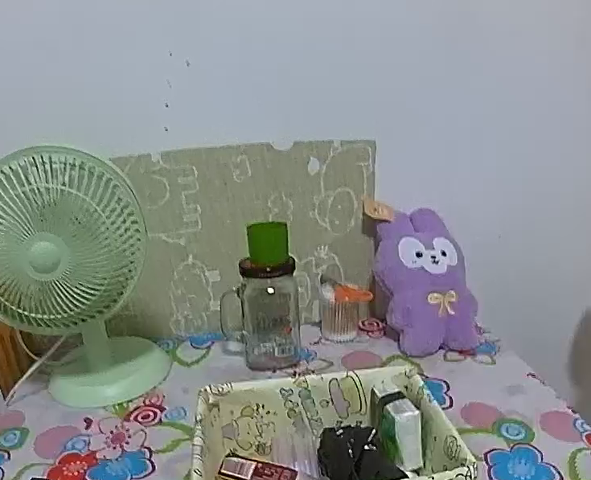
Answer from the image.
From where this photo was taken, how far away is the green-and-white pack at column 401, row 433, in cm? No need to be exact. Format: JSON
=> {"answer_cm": 35}
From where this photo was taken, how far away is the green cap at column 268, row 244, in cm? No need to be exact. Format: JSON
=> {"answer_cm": 60}
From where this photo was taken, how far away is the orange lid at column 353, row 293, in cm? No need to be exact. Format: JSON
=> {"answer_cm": 66}
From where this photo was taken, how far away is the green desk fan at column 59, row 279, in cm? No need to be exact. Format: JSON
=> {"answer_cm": 47}
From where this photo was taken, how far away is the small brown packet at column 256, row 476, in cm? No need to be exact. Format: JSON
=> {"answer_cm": 33}
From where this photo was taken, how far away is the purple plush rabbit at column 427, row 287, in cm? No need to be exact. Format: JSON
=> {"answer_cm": 65}
